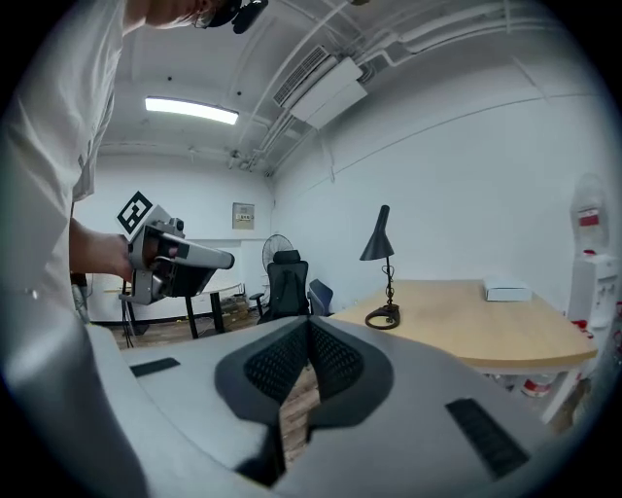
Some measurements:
> Could you check if the spot at (431, 210) is closer to the camera than 2 ft?
no
> distance camera the wall notice at (242, 214)
9.3 ft
> Estimate the real-world distance between the wall notice at (242, 214) and the spot at (236, 176).
2.8 ft
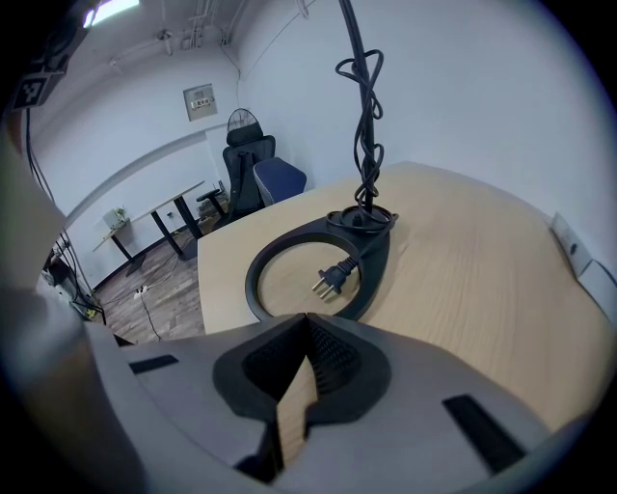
> Could you check if the spot at (310, 270) is closer to the camera than 0.3 ft?
no
> distance camera the plug at (330, 281)
0.4 ft
> Estimate the real-world distance between the plug at (330, 281) and the spot at (352, 135).
3.7 ft
